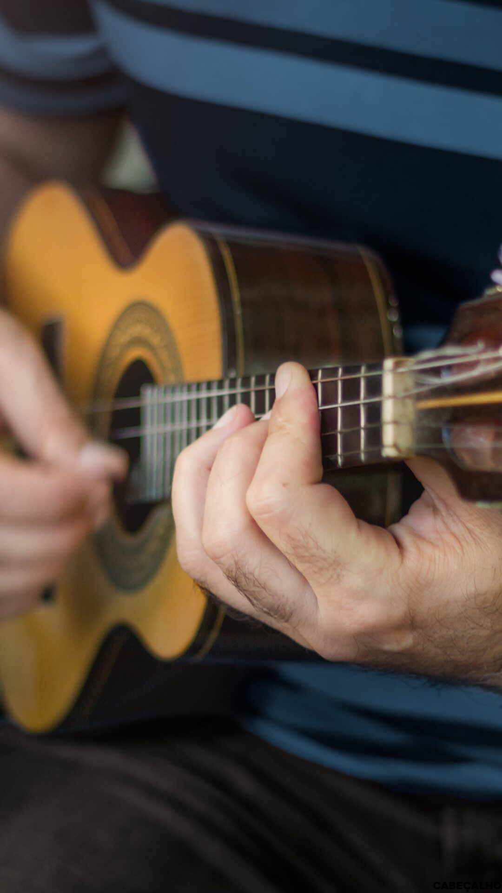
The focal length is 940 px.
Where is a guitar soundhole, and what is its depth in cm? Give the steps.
Pixel: (130, 444)
Endpoints: (128, 531), (136, 360)
Apparent size = √((136 - 128)² + (531 - 360)²) = 171 px
Real size ≈ 6.7 cm
Depth = focal length × real size / apparent size = 940 × 6.7 / 171 = 36.8 cm
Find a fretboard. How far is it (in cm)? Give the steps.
Pixel: (258, 394)
Endpoints: (119, 436), (379, 403)
Apparent size = √((379 - 119)² + (436 - 403)²) = 262 px
Real size ≈ 8.2 cm
Depth = focal length × real size / apparent size = 940 × 8.2 / 262 = 29.4 cm
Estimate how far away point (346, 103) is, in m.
0.360
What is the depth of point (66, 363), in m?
0.445
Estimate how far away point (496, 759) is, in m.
0.357
